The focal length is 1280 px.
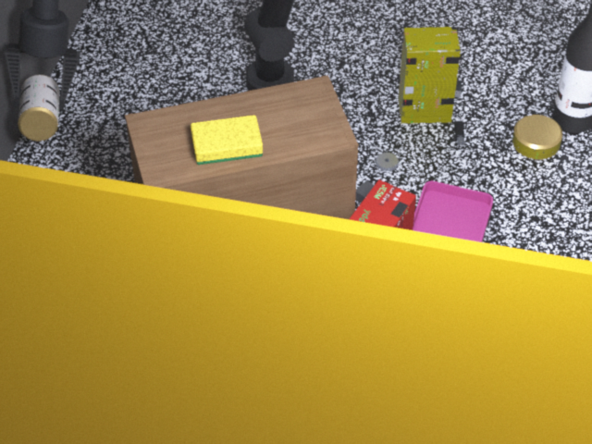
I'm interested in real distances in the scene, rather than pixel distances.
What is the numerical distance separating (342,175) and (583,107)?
56.4cm

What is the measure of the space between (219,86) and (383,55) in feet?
1.05

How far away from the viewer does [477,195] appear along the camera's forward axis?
2.19 meters

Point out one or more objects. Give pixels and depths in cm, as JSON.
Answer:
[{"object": "can", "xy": [536, 137], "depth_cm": 225.3}, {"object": "gear", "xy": [387, 161], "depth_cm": 226.4}]

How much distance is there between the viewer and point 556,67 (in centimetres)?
242.1

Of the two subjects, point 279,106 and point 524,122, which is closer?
point 279,106

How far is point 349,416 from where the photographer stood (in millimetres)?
1832

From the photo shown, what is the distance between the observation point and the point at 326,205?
1.97m

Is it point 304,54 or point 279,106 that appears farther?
point 304,54

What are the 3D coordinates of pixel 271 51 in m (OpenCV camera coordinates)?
(-0.043, -0.303, 2.273)

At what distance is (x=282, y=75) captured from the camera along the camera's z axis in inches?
92.62

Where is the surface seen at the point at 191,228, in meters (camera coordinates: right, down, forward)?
(-0.129, 0.009, 1.585)

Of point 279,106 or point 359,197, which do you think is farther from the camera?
point 359,197

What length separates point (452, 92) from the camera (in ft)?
7.45

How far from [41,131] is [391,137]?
0.62 metres

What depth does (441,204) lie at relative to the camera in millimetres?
2194

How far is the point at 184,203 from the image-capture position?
1.55 m

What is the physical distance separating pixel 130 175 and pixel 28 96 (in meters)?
0.22
